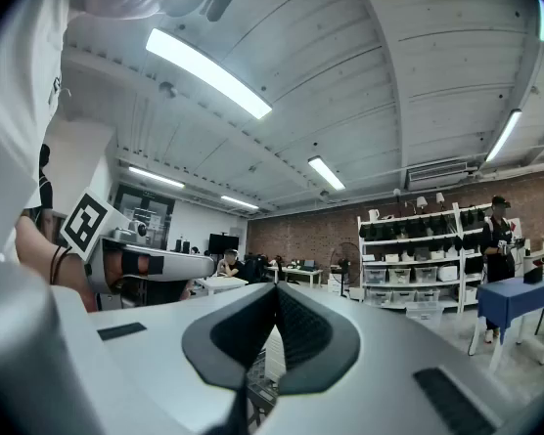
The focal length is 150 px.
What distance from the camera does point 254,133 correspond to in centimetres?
232.7

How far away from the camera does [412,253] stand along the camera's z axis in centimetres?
238.3

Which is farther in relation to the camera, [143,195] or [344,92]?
[143,195]

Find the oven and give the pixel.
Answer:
(261, 392)

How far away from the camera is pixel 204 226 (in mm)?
5454

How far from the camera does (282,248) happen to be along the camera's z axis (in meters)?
5.640

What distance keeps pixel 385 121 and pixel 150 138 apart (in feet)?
13.805

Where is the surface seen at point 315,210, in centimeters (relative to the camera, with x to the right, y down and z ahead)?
(152.5, -23.8, 509.5)

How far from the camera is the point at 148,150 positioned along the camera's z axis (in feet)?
8.781

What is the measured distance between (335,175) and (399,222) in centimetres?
180.8

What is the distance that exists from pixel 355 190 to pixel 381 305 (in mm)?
3175

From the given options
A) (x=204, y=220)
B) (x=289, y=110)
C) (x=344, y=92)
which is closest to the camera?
(x=344, y=92)

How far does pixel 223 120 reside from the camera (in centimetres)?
203.2

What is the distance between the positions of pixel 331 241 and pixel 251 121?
387.3 centimetres

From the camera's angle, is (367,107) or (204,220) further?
(204,220)

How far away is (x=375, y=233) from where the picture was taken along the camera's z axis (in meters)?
2.917

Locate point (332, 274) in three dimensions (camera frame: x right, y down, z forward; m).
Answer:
(1.514, 1.450, 3.491)

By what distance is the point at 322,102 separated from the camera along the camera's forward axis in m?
1.617
